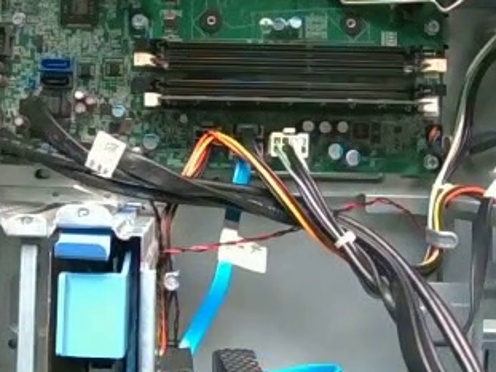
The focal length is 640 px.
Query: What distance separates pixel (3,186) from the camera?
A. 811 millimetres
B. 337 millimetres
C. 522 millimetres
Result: B. 337 millimetres
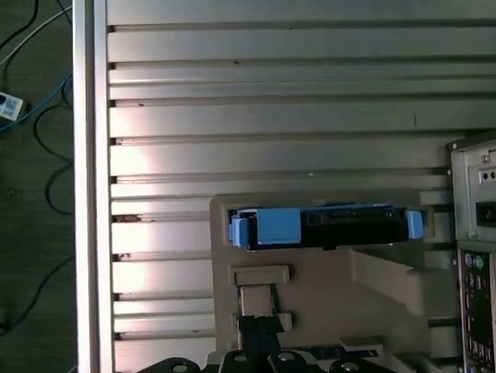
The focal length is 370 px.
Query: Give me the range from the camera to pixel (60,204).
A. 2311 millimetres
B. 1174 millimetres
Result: B. 1174 millimetres
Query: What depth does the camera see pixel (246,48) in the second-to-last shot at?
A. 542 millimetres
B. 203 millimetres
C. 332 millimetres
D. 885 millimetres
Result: C. 332 millimetres
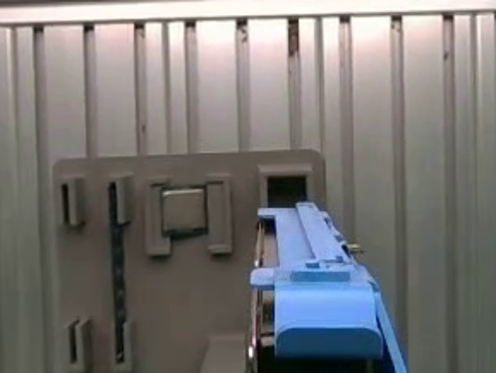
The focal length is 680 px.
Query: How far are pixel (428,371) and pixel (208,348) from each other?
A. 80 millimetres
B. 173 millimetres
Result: B. 173 millimetres
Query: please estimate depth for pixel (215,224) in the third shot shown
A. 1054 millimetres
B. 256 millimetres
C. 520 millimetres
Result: C. 520 millimetres
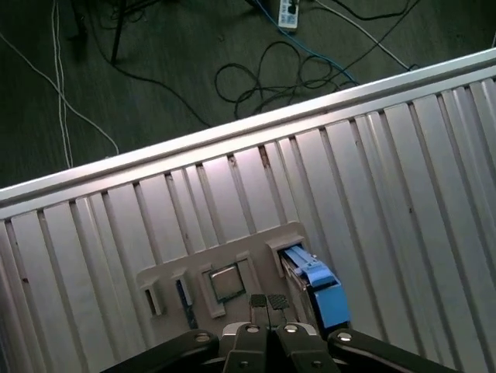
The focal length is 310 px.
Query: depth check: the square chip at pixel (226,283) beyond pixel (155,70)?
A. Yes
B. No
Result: B. No
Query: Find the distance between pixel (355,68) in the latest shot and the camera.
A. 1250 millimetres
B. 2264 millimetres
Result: A. 1250 millimetres
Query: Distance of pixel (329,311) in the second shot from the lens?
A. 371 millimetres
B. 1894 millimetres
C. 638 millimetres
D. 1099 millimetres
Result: A. 371 millimetres
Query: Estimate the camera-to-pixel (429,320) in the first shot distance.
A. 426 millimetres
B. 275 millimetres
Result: B. 275 millimetres
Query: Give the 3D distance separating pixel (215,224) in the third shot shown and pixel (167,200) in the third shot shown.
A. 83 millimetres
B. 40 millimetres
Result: B. 40 millimetres
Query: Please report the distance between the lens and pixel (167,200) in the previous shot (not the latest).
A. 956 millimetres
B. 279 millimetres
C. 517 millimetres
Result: C. 517 millimetres
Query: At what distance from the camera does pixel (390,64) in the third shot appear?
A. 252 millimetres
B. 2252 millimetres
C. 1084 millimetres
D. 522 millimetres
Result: D. 522 millimetres
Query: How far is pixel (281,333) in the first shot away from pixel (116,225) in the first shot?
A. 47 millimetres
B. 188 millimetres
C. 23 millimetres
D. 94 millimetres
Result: B. 188 millimetres
